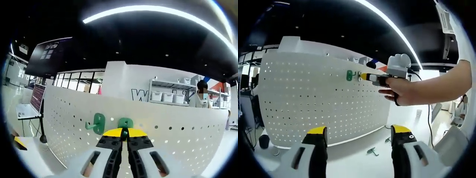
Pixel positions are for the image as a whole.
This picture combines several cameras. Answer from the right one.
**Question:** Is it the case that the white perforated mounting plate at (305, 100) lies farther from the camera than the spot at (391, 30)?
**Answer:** no

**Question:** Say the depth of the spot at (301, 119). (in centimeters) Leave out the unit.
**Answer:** 20.7

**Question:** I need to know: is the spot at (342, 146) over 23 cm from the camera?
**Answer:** yes

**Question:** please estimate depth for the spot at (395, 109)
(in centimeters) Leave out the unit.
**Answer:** 98.0

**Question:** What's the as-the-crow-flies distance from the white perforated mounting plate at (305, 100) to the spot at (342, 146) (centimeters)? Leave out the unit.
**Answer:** 25.6

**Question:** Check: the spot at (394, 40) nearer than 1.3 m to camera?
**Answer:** no

